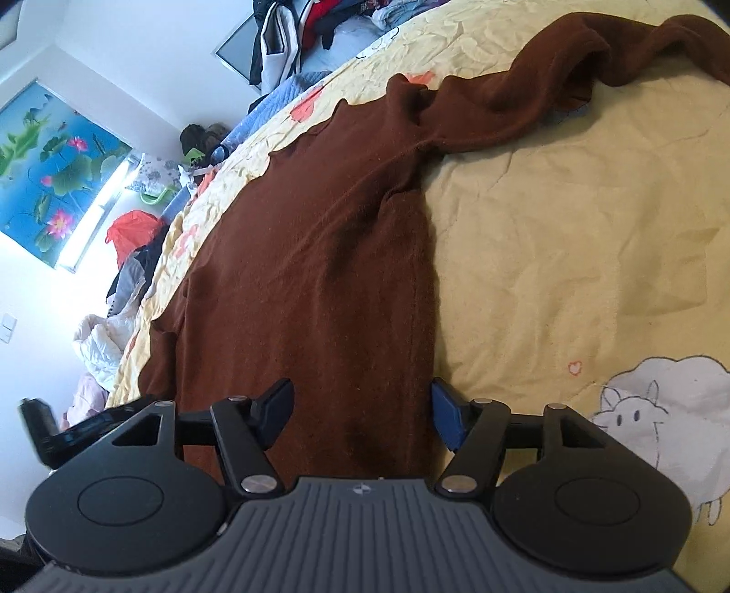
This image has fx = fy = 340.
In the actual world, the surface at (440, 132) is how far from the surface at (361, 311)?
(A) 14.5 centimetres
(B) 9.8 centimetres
A
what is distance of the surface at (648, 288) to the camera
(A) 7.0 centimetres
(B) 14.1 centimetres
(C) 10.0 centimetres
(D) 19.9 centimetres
C
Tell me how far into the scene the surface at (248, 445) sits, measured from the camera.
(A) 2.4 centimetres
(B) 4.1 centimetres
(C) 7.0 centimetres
C
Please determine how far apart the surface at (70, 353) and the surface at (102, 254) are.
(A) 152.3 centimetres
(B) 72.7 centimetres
B
